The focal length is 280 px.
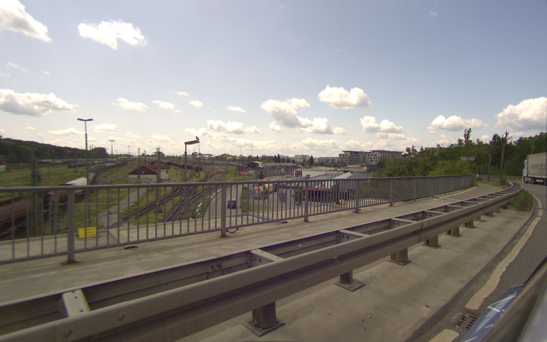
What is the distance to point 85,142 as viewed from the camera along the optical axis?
23591 millimetres

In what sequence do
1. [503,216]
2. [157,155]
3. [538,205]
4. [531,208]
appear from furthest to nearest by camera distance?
1. [157,155]
2. [538,205]
3. [531,208]
4. [503,216]

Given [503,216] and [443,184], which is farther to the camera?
[443,184]

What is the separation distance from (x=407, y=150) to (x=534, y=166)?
20171mm

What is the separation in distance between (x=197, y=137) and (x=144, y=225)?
2980cm

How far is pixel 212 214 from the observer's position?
4916 cm

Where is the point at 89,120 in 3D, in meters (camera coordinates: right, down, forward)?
(-15.05, -3.80, 23.54)

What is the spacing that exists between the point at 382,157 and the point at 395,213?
20.3 m

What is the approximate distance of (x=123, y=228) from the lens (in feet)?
128

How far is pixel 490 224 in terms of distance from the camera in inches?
285

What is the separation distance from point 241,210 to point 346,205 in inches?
1758

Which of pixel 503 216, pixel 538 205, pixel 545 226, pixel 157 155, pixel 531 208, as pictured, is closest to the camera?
pixel 545 226

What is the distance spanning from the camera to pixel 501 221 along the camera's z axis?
307 inches

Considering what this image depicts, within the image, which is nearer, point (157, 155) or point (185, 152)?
point (185, 152)

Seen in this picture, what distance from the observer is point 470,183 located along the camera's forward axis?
21.6m

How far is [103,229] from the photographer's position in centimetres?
3787

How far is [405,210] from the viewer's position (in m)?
8.92

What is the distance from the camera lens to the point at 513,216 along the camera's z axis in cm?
874

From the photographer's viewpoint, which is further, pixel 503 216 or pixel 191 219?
pixel 191 219

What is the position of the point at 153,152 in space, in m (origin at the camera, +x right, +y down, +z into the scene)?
(-20.00, -2.47, 48.82)

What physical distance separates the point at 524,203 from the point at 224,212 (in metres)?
44.4

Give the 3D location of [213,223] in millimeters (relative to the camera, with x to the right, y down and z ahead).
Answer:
(-8376, 8004, 41934)

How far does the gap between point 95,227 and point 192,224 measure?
44.9 feet
